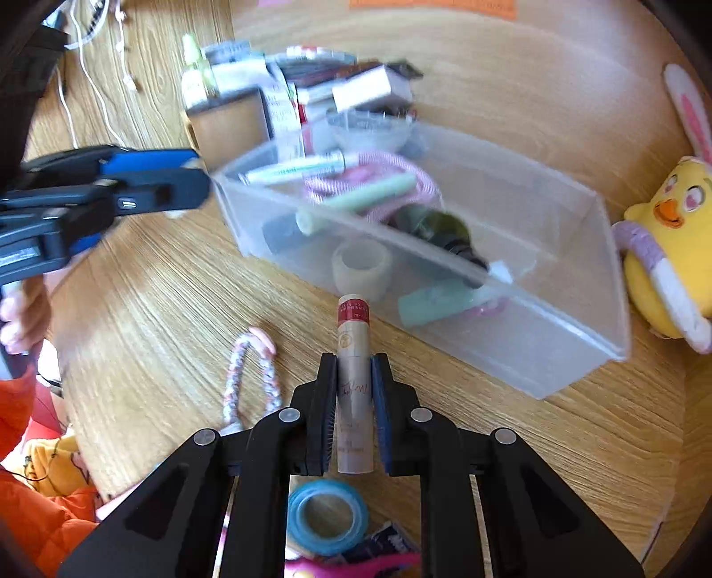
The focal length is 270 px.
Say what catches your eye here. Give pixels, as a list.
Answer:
- clear bin (556, 356)

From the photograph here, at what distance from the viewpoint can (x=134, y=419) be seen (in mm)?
131

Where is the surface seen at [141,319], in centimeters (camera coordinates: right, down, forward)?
(-17.8, 2.0, 18.3)

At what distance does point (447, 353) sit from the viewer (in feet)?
0.520

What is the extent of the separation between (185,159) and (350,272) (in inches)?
4.63

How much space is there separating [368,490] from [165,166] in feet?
0.665

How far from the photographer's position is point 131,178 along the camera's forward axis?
75mm

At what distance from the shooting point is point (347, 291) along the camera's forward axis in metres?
0.173

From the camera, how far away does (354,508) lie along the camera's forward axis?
0.094m

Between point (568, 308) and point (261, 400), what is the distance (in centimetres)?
22.8

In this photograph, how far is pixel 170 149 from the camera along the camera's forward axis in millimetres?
113

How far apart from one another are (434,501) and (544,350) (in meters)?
0.093

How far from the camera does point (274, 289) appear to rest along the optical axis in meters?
0.195

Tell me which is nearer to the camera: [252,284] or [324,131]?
[252,284]

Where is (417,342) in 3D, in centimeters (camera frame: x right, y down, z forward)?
(4.1, 2.9, 16.5)

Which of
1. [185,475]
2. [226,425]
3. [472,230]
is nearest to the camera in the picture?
[185,475]

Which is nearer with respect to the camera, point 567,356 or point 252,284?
point 567,356

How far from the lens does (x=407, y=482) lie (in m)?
0.114
